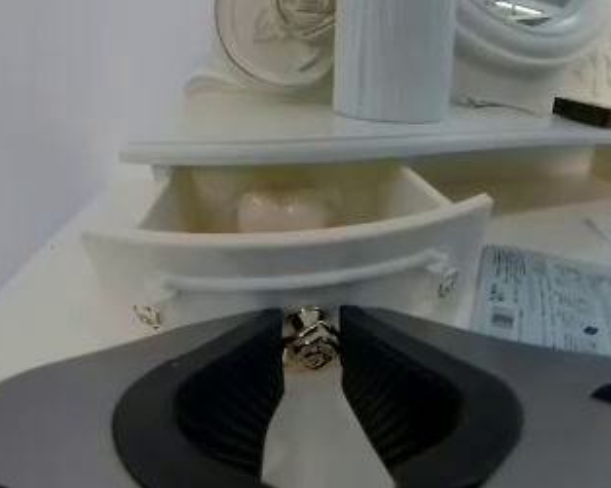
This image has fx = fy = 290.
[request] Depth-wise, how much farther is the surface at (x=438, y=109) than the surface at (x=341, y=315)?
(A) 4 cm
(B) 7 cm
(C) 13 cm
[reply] (B) 7 cm
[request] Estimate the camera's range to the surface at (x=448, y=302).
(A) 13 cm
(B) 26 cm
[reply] (A) 13 cm
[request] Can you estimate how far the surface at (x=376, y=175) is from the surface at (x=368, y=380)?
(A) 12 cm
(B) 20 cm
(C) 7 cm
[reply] (A) 12 cm
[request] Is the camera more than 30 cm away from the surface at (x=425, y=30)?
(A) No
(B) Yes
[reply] (A) No
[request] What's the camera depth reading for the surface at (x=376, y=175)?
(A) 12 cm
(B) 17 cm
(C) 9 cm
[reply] (B) 17 cm
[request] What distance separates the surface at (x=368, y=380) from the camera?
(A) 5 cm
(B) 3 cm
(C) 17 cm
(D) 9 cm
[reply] (D) 9 cm
